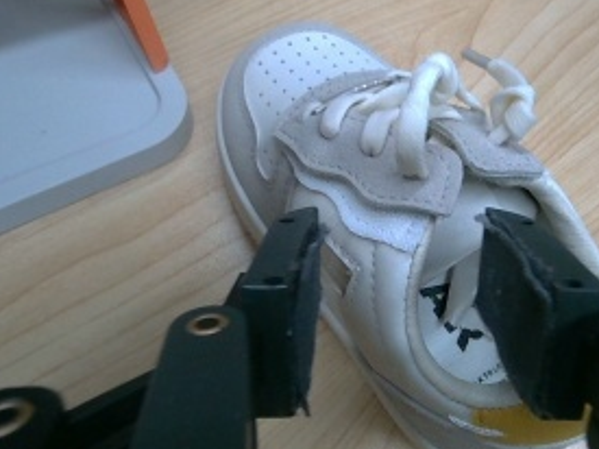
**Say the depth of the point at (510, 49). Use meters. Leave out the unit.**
0.214

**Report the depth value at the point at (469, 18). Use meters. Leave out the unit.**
0.221

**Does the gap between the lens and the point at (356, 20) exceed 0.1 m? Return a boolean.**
True

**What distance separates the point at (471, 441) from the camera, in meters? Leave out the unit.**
0.088

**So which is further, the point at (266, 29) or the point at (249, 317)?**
point at (266, 29)

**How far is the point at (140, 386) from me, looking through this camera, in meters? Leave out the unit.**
0.070

